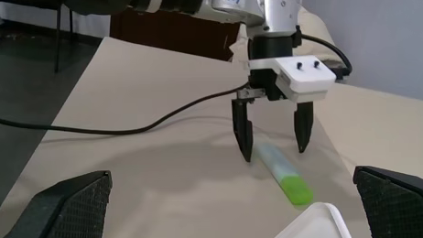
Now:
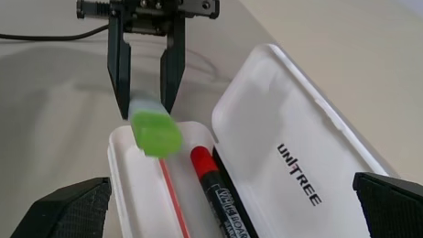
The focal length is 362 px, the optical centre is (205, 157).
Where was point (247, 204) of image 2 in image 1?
out of view
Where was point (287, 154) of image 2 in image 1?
out of view
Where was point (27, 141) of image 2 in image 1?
out of view
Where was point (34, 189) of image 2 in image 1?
out of view
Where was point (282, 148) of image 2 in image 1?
out of view
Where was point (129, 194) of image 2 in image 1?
out of view
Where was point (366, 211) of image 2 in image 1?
on the gripper
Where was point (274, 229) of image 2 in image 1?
out of view
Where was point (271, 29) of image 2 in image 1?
[346, 156]
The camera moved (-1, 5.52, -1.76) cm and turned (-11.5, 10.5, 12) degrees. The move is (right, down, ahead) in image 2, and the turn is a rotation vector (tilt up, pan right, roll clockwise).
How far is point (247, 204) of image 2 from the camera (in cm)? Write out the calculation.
Match in image 1: out of view, so can't triangulate
Depth ≈ 27.6 cm
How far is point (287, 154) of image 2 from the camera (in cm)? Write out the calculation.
Match in image 1: out of view, so can't triangulate
Depth ≈ 25.1 cm
